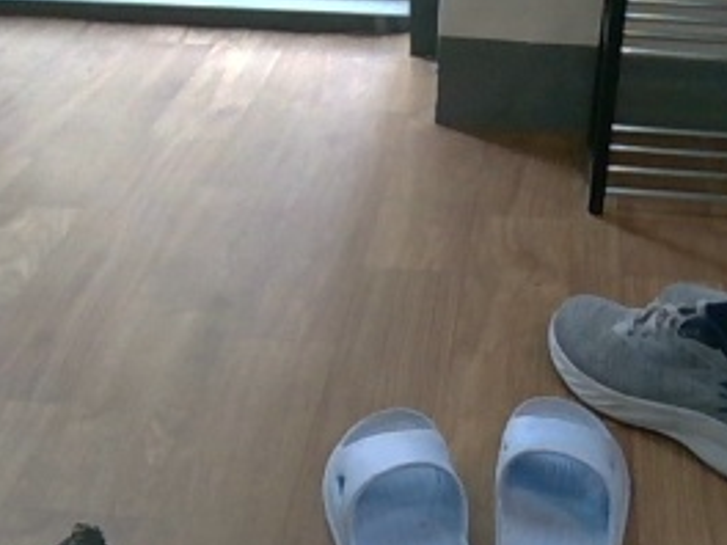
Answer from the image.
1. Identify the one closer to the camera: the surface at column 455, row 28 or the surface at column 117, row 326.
surface at column 117, row 326
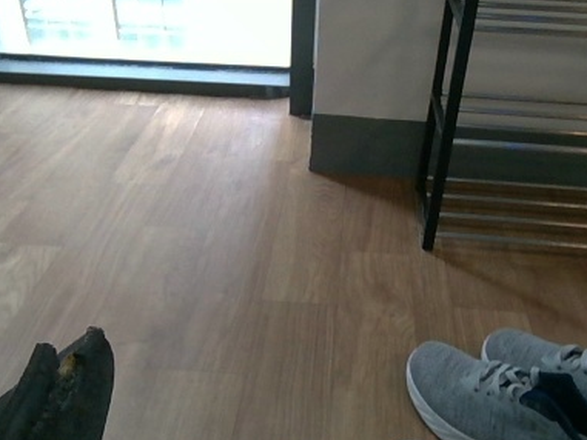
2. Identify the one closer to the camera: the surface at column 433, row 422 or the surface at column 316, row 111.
surface at column 433, row 422
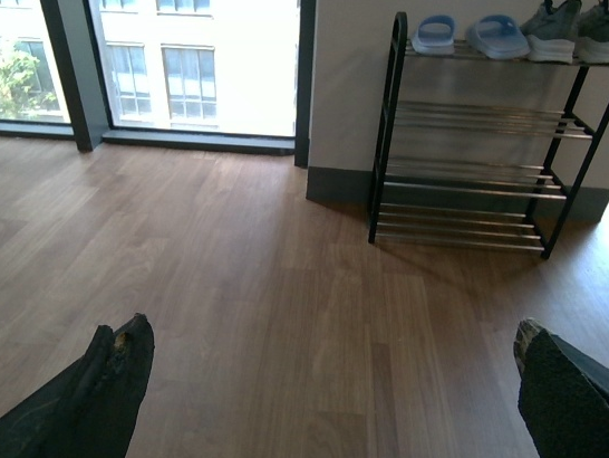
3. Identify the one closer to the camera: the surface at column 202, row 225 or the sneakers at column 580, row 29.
sneakers at column 580, row 29
